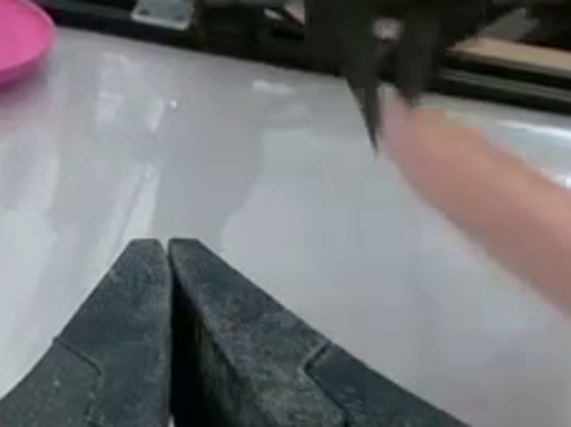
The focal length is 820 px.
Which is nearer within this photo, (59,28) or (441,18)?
(441,18)

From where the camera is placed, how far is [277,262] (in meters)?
0.465

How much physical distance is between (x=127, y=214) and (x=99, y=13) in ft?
0.946

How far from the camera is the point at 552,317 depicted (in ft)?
1.579

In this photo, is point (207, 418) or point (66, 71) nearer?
point (207, 418)

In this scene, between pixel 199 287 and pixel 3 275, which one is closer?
pixel 199 287

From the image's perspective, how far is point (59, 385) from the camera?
0.066 metres

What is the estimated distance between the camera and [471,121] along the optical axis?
67.7cm

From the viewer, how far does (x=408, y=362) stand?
1.387 ft

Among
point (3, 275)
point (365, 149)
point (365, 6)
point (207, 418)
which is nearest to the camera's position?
point (207, 418)

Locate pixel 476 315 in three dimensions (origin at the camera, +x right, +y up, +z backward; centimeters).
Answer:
(9.6, -5.2, -46.7)

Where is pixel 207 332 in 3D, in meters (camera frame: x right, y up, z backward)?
(-0.008, -0.011, -0.079)

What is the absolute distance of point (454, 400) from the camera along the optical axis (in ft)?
1.343

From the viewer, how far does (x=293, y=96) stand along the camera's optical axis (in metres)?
0.647

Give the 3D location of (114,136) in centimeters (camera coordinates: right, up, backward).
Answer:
(-11.4, 5.1, -53.8)

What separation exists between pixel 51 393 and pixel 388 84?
324 mm

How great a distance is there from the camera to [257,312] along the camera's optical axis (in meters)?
0.084

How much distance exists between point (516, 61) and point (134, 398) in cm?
75.6

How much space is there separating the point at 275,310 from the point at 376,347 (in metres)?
0.348

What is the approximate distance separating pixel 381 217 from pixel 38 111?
23.5 centimetres

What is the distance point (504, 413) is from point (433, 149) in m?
0.136

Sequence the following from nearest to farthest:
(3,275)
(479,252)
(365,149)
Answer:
(3,275), (479,252), (365,149)

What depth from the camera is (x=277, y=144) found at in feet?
1.895
